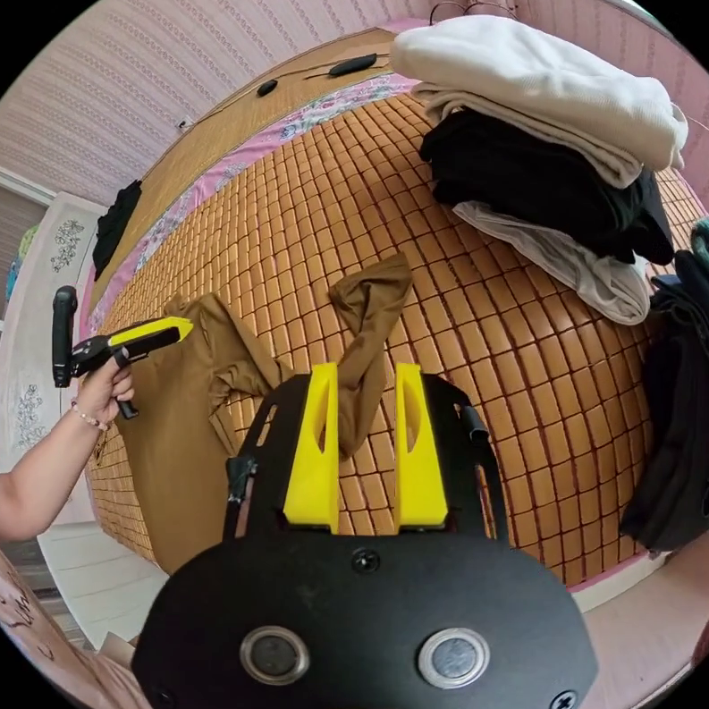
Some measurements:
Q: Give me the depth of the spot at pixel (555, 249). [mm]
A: about 200 millimetres
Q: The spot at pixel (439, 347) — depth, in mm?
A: about 246 millimetres
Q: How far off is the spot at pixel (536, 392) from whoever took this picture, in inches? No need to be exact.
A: about 8 inches
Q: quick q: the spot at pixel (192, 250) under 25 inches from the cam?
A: yes
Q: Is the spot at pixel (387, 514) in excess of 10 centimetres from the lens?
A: yes
